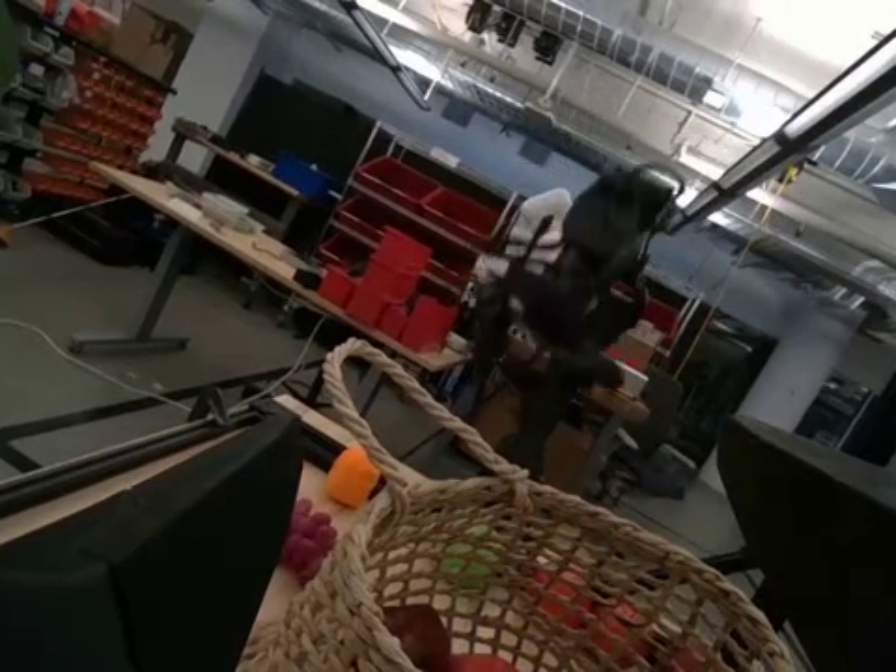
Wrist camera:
The basket seen at (587, 598) sideways from the fingers: how far? No need to be exact.
Answer: right by 8 centimetres
How far away from the viewer does the basket seen at (587, 598) sit? No need to be exact.
Answer: 45 centimetres
